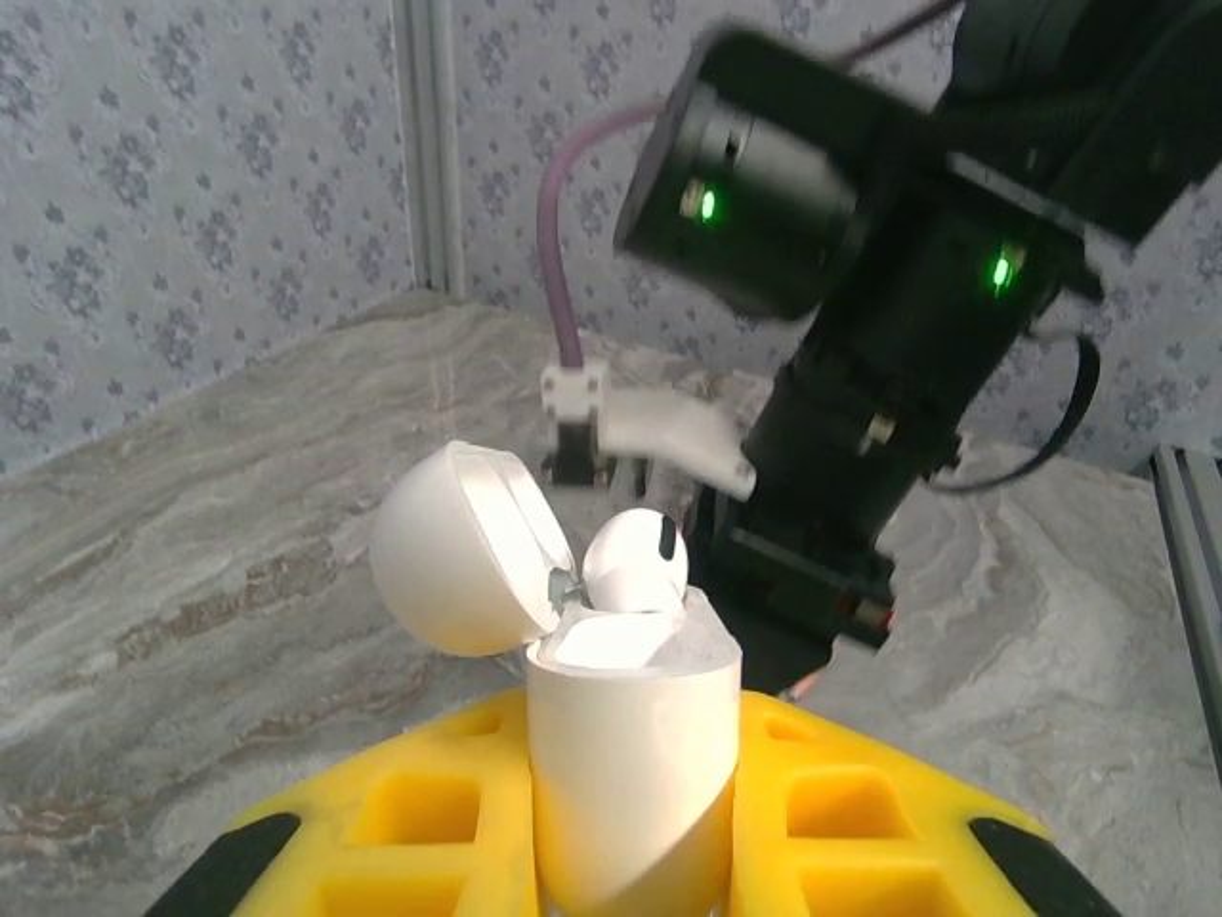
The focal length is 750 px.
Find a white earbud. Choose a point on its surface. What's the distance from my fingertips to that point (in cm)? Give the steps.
Where the fingertips would meet: pixel (630, 741), depth ≈ 9.3 cm
White earbud: pixel (634, 568), depth ≈ 9.9 cm
Forward = object depth − fingertip depth = 9.9 − 9.3 = 0.6 cm
Right of the fingertips ≈ 0.1 cm
Down from the fingertips ≈ -2.1 cm
Distance = √(forward² + right² + down²) = √(0.6² + 0.1² + (-2.1)²) = 2.2 cm
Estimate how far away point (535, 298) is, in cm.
83.4
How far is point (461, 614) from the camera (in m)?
0.069
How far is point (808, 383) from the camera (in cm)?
23.4
